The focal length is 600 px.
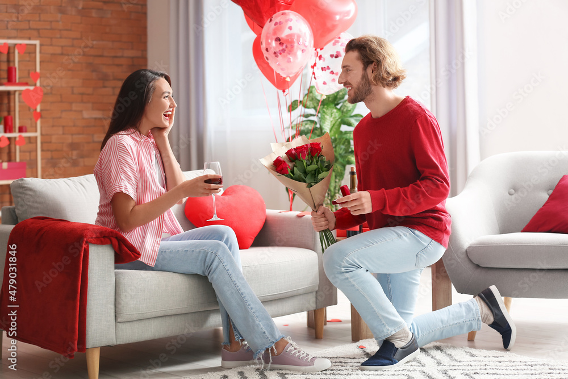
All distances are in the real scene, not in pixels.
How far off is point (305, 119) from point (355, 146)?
2.29m

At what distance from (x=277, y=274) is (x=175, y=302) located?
48 cm

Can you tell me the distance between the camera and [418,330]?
228 centimetres

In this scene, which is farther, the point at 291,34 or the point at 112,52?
the point at 112,52

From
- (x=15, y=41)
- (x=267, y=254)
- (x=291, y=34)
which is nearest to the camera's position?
(x=267, y=254)

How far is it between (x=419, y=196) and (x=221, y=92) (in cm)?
374

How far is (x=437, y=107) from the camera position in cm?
400

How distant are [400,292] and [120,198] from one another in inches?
43.0

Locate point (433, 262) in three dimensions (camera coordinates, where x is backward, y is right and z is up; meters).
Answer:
(-2.20, 0.55, -0.27)

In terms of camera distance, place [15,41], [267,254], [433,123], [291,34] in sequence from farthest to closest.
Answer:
[15,41] → [291,34] → [267,254] → [433,123]

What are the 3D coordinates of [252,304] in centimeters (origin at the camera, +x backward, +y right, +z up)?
(-213, -11, -41)

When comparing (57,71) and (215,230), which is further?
(57,71)

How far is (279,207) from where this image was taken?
16.7 feet

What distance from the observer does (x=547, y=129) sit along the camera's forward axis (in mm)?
3711

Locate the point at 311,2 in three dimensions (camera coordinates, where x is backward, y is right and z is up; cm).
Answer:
(-349, 16, 109)

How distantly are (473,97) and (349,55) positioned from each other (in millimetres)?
2000

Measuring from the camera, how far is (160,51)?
593 cm

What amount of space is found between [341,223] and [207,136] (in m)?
3.38

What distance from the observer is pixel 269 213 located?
294 centimetres

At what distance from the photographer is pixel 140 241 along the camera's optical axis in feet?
7.00

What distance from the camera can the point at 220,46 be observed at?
545 centimetres

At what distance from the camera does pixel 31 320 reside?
211 cm

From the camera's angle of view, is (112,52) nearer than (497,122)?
No
